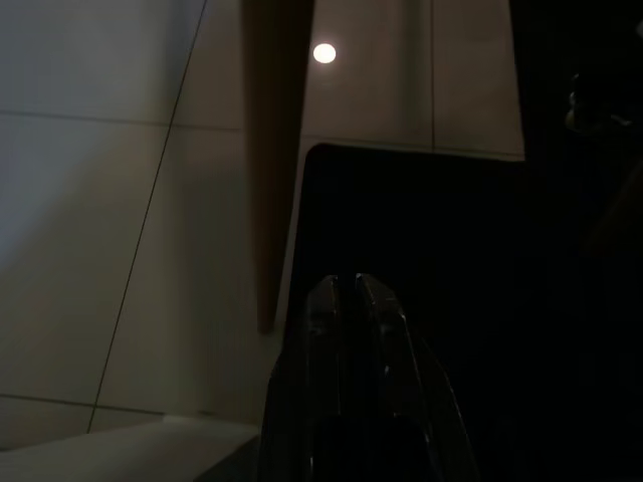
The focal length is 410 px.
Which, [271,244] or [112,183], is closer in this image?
[271,244]

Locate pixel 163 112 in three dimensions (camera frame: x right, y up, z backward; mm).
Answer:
(-369, 271, -938)

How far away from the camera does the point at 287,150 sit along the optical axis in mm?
355

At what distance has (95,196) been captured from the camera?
869 millimetres

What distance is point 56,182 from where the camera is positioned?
2.853 feet

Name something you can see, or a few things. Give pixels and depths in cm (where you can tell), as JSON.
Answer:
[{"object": "black mat", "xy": [423, 211]}, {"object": "wooden table leg", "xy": [274, 152], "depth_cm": 35.1}]

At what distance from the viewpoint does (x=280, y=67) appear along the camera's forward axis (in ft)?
0.947

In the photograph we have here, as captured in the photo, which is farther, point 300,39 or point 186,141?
point 186,141

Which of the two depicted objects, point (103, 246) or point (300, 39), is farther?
point (103, 246)

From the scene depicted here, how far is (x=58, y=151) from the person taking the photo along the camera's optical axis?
894mm

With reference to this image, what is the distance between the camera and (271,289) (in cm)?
58.4

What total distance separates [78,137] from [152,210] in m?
0.245

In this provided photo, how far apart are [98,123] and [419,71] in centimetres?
74.7

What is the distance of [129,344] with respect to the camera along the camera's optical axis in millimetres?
762

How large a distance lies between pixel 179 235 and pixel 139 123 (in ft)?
0.967

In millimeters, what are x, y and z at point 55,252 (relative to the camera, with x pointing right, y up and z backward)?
(-543, -42, -826)

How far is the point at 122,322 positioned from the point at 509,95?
0.962 m

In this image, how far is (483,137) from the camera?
3.000 feet
